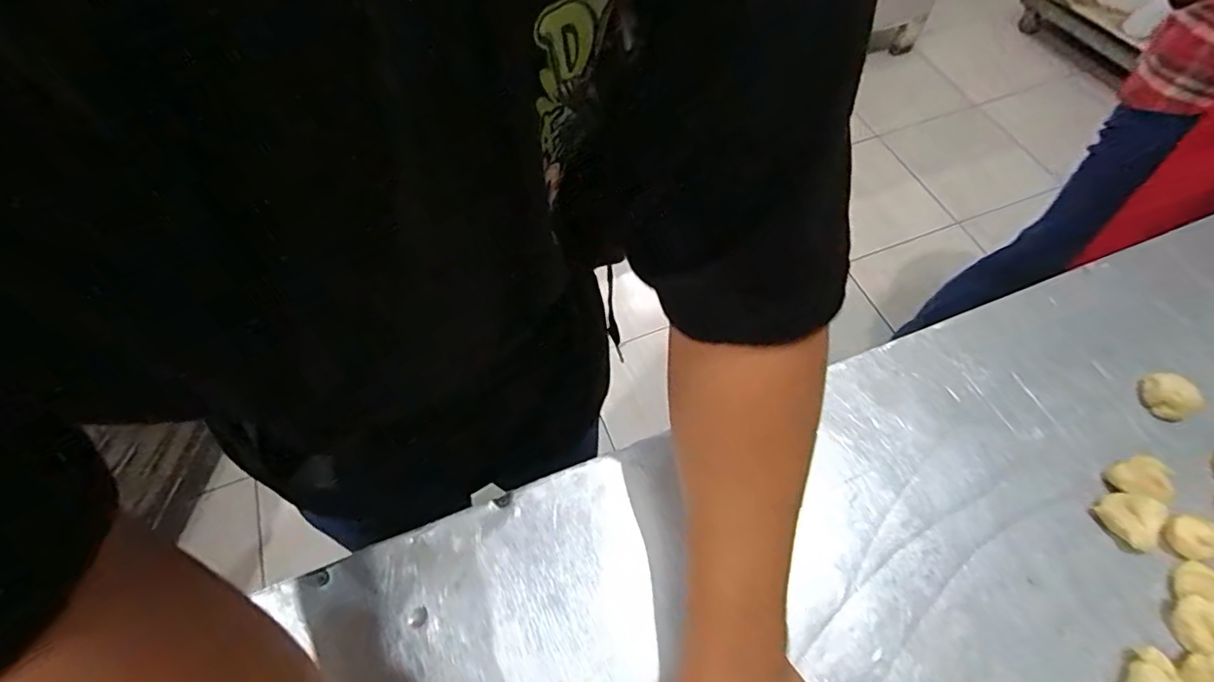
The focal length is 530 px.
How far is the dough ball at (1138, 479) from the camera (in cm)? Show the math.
Edge pixels: (1101, 474), (1175, 491)
True span ≈ 5.0 cm
Apparent span = √((1175 − 1101)² + (491 − 474)²) = 76 px
Distance from the camera = focal length × true span ÷ apparent span = 530 × 5.0 ÷ 76 = 34.9 cm
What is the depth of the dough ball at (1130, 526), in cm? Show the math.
Edge pixels: (1092, 506), (1161, 531)
True span ≈ 4.8 cm
Apparent span = √((1161 − 1092)² + (531 − 506)²) = 73 px
Distance from the camera = focal length × true span ÷ apparent span = 530 × 4.8 ÷ 73 = 34.8 cm
